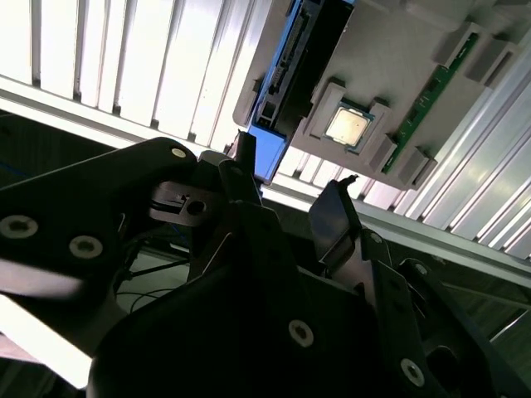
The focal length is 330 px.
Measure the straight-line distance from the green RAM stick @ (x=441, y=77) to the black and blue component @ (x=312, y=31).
18 cm.
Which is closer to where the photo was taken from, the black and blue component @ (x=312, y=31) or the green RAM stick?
The black and blue component.
